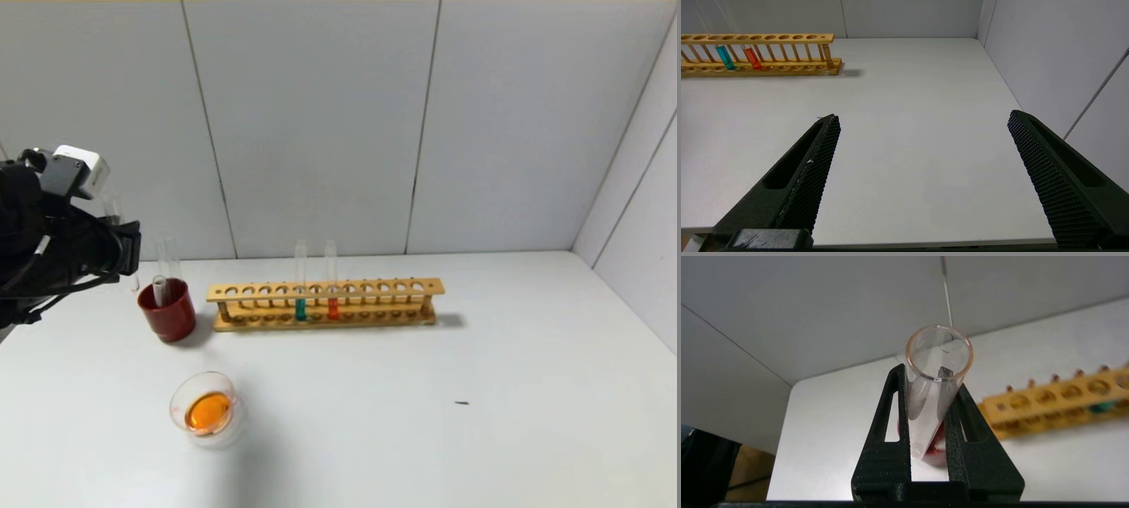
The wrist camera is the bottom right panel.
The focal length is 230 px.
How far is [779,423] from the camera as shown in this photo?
744 millimetres

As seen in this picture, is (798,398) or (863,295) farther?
(798,398)

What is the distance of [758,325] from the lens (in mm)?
409

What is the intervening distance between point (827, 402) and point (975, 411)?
0.446m

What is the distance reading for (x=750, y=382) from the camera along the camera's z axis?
0.553m

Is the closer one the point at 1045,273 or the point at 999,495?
the point at 999,495

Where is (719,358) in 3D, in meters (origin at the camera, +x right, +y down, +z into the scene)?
(-0.388, -0.046, 0.472)

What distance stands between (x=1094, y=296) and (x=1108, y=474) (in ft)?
1.027

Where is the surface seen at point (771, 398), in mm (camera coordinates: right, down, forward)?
(-361, 49, 618)

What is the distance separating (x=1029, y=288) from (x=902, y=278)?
0.220 meters

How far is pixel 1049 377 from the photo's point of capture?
1.242 feet

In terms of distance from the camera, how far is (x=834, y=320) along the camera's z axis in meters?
0.412

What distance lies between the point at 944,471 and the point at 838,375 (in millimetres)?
319

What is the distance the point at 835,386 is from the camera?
1.682 feet

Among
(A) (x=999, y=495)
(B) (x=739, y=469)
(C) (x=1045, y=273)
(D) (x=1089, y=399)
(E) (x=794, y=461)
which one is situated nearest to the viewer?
(A) (x=999, y=495)

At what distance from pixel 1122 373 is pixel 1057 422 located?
0.099m

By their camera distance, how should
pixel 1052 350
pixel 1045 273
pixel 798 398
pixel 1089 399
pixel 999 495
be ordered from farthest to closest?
pixel 798 398, pixel 1052 350, pixel 1045 273, pixel 1089 399, pixel 999 495

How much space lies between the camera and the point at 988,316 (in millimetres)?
430

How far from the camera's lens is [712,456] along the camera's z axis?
2.653 ft

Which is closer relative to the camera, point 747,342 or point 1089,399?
point 1089,399

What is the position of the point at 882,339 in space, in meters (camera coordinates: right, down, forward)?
(-0.042, -0.082, 0.463)

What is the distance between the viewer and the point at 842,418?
0.458m

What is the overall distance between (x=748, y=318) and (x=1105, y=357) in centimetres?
61.3
